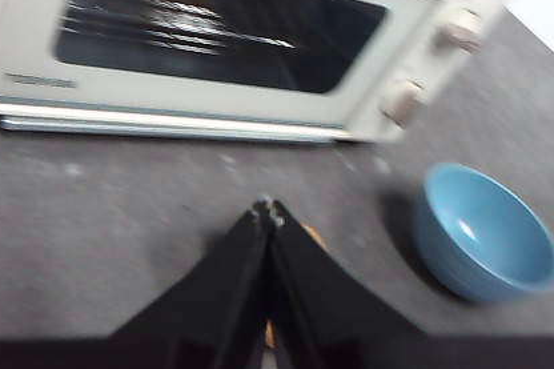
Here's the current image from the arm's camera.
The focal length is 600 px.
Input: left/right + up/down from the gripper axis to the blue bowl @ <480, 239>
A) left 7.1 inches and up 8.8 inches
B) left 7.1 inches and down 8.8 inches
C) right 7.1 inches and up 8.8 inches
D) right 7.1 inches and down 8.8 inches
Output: D
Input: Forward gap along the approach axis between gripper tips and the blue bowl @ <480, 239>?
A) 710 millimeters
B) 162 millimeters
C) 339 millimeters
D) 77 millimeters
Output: C
